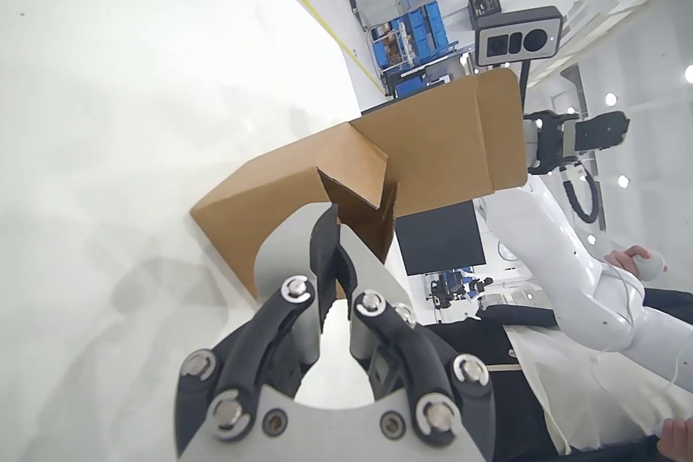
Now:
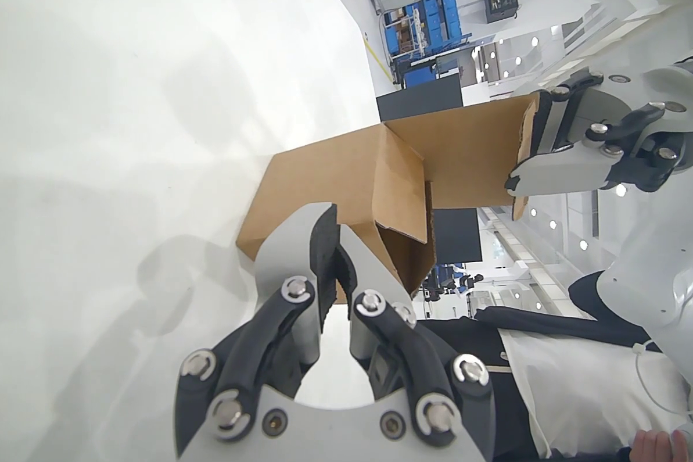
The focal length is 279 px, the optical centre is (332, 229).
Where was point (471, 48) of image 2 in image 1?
[459, 55]
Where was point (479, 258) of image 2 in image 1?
[483, 260]
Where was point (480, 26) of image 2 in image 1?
[465, 33]
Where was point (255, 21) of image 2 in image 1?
[226, 44]
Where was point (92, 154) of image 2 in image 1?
[54, 178]
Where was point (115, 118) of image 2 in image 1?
[79, 144]
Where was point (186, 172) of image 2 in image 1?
[154, 191]
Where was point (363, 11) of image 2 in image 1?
[349, 29]
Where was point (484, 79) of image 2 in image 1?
hidden
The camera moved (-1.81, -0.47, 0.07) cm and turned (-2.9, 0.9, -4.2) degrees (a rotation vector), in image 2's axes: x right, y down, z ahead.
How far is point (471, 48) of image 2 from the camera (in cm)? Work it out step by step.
Same point in image 1: (459, 55)
Lens distortion: too large to triangulate
Depth by eye ~ 660.1 cm
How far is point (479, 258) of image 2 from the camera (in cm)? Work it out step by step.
Same point in image 1: (483, 260)
Lens distortion: small
Corrected for the turn = (483, 260) rotated by (2.9, -0.9, 4.2) degrees = (474, 256)
Shift in x = 474 - 479 = -5 px, too small to triangulate
Depth by eye ~ 113.1 cm
